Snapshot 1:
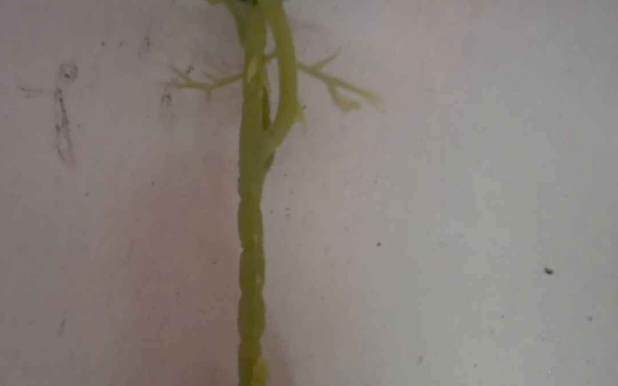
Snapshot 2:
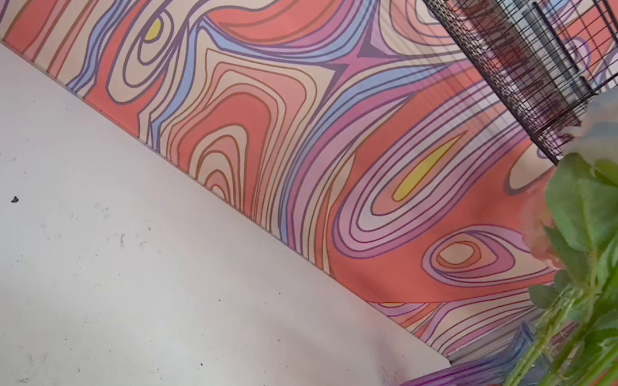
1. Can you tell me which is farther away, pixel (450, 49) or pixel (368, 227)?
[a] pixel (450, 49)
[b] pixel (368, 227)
b
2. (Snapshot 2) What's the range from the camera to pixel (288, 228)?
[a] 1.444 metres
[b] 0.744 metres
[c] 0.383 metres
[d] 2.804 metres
b
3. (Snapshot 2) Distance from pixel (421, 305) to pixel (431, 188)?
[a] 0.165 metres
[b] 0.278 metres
b
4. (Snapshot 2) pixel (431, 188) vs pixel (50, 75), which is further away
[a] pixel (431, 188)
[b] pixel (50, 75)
a
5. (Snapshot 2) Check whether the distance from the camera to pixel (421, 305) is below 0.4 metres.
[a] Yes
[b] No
b
